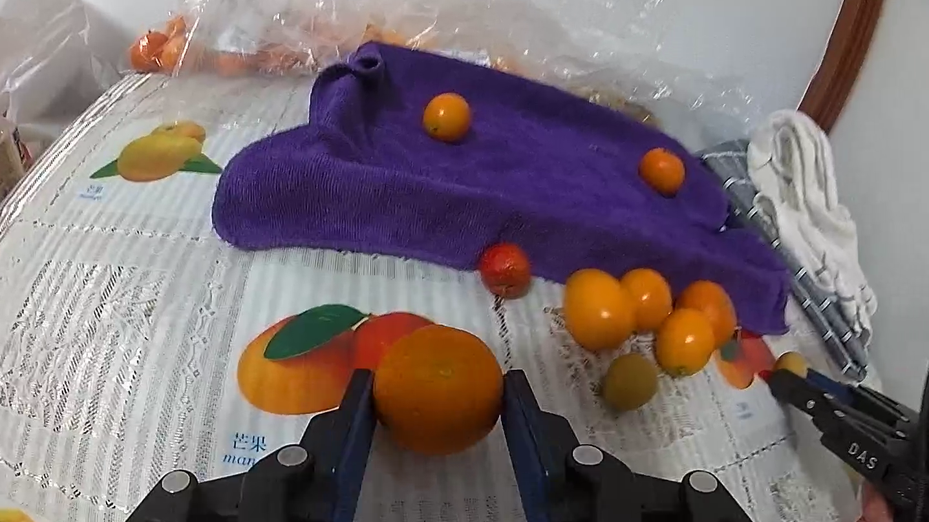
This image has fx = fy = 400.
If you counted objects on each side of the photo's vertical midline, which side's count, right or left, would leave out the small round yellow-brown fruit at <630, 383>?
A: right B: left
B
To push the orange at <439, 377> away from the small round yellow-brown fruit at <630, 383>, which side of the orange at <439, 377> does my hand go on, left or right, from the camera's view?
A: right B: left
A
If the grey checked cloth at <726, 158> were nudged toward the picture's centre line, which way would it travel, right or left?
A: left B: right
A
